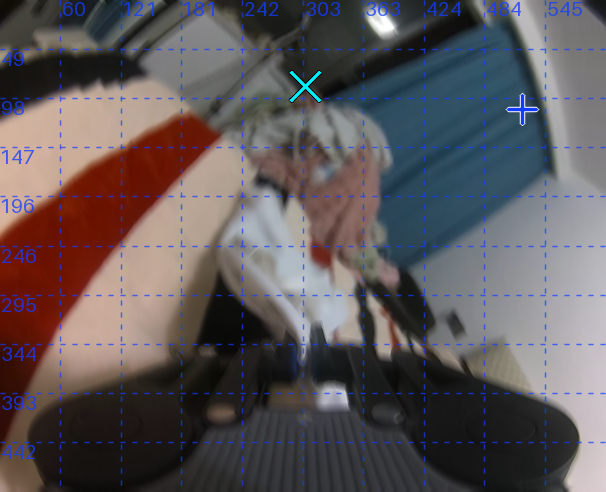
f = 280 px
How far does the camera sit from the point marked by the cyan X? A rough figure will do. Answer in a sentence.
It's about 1.5 m away.
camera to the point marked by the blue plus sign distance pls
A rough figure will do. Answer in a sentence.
I'd estimate 1.3 m.
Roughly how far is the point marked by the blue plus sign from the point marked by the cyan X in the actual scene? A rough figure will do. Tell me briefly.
Straight line: 1.6 m.
